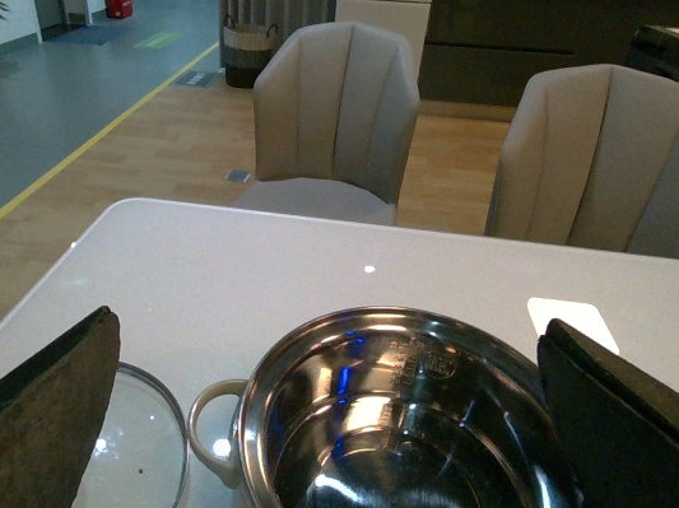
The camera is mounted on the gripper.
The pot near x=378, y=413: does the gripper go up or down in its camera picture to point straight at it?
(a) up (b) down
(b)
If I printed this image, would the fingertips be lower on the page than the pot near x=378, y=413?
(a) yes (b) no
(b)
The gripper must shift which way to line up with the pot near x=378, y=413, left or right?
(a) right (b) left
(a)
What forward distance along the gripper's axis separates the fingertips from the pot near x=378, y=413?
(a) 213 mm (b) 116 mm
(a)
